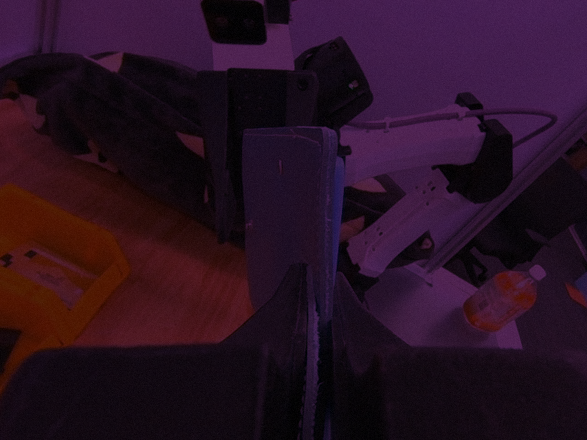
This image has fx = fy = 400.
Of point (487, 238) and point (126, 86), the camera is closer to point (126, 86).
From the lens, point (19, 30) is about 838 millimetres away.
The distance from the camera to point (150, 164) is 599 millimetres.
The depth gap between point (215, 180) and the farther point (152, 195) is 405 millimetres.
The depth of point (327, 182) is 116 millimetres.
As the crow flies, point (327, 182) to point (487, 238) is 2436 millimetres.
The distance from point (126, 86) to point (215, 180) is 344 millimetres.
